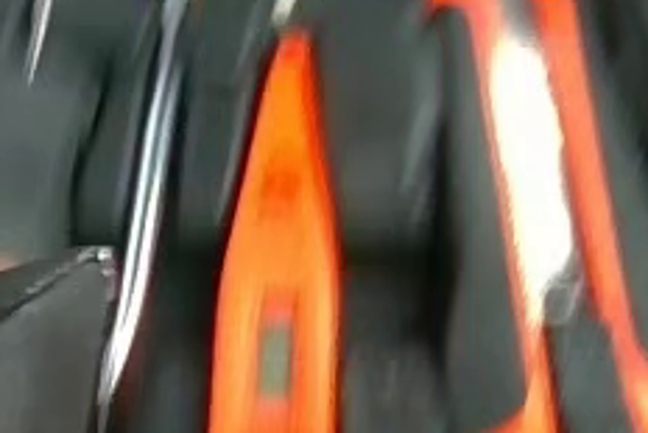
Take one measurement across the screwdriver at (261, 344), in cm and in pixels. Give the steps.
Physical span ~ 1.7 cm
Opposite edges: (217, 343), (337, 346)
Span in pixels = sqrt((337 - 217)**2 + (346 - 343)**2) = 120 px
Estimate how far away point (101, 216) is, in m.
0.166
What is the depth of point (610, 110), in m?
0.186
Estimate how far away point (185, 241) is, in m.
0.168
